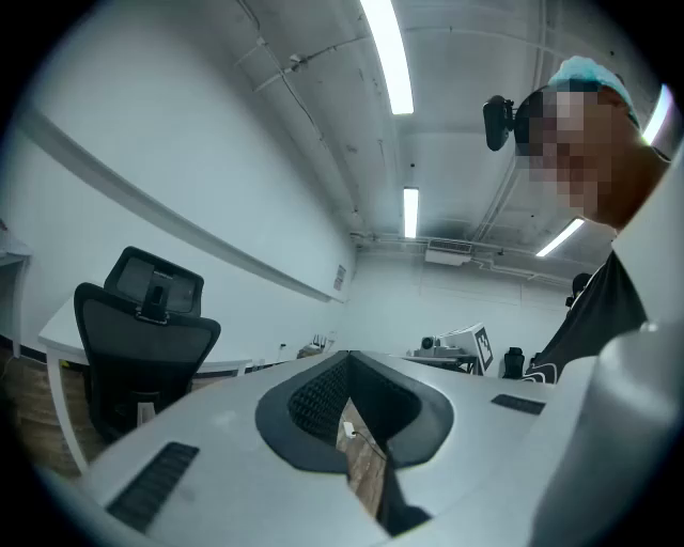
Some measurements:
From the look of it, the spot at [442, 292] is 3.3 metres from the camera.
The distance between the lens and the spot at [407, 201] is 2.0 metres.
Comparing the spot at [244, 188] with the spot at [453, 244], the object at greater depth is the spot at [453, 244].
Along the camera's viewing axis, the spot at [251, 222] is 1.6 metres out.
From the viewpoint of this photo, the spot at [281, 346] is 2.3 metres away.
